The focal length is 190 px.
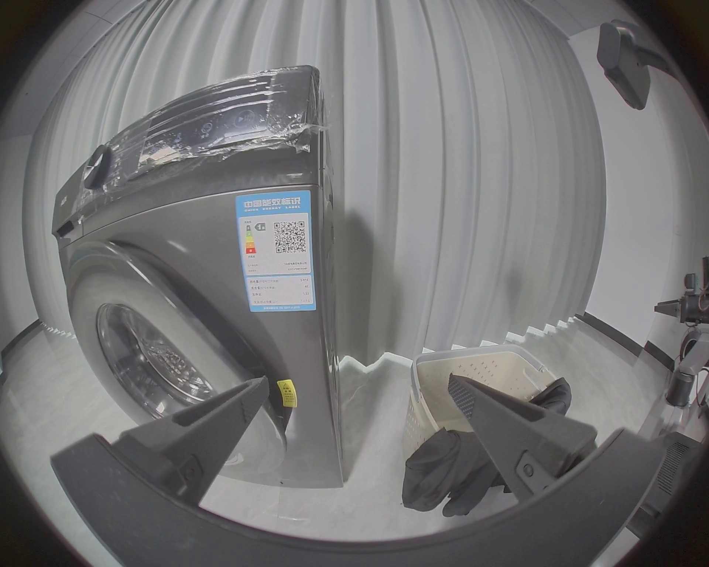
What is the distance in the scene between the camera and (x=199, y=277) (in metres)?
0.162

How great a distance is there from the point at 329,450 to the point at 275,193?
1.333 feet

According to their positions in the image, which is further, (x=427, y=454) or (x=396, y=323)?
(x=396, y=323)

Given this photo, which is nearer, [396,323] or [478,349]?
[478,349]

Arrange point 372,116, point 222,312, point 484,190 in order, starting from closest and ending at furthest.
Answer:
point 222,312 < point 372,116 < point 484,190

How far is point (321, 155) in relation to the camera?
0.148 m

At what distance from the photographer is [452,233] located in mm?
759

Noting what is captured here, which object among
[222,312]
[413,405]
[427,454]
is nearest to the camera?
[222,312]

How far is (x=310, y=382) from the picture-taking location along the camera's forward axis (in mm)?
217

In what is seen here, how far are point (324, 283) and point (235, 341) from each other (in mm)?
124

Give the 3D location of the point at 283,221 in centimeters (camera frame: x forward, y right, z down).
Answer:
(15.4, -6.0, -5.3)

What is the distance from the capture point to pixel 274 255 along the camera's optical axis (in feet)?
0.534

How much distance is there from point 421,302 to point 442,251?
24.8 centimetres

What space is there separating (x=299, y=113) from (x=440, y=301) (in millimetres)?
904

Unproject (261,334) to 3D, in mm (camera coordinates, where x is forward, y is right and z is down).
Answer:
(189, -98, 55)

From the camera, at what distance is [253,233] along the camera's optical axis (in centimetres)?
15.4

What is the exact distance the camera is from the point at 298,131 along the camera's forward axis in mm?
122

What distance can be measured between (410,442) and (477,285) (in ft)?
2.498

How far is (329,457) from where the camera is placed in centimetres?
29.4

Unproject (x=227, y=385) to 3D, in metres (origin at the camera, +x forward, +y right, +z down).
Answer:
(0.167, -0.135, 0.110)

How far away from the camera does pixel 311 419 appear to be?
0.799 feet

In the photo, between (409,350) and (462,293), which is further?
(409,350)

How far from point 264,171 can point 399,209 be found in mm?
690
